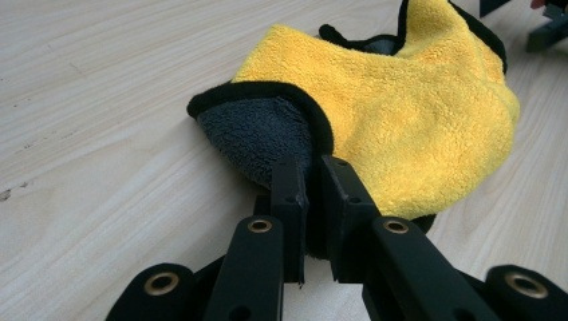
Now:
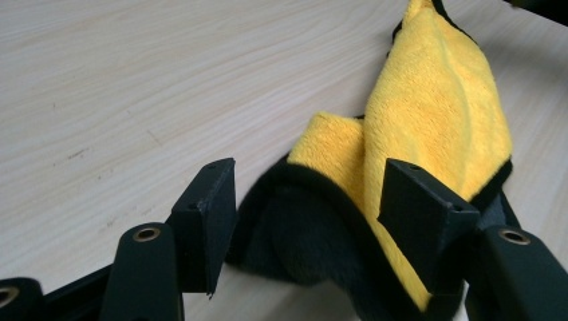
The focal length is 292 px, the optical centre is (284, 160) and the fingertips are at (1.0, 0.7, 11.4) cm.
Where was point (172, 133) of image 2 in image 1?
[97, 66]
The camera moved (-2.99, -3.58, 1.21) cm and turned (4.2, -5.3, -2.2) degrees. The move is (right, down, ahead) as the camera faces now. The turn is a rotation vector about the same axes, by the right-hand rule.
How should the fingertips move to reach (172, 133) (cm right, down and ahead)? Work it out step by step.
Match in image 1: (97, 66)
Lens distortion: small
Without the rotation = (97, 66) rotated by (-4.2, 5.3, 2.2) degrees = (139, 87)
Parallax in y = 87 - 133 = -46 px
Pixels from centre = 87 - 160 = -73 px
Depth = (focal length · move down - pixels from centre · move ahead) / parallax = (292 · (-3.58) - (-73) · 1.21) / (-46) = (-1045.36 - (-88.33)) / (-46) = -957.03 / (-46) = 20.8 cm
Right of the camera = (x - centre x) · depth / focal length = (172 - 284) · 20.8 / 292 = -8.0 cm
Down from the camera = (y - centre y) · depth / focal length = (133 - 160) · 20.8 / 292 = -1.9 cm
From the fingertips = (right, down, depth) - fingertips = (-8.0, -1.9, 20.8) - (1.0, 0.7, 11.4) = (-9.0, -2.6, 9.4) cm
Is that point where the fingertips would close? no
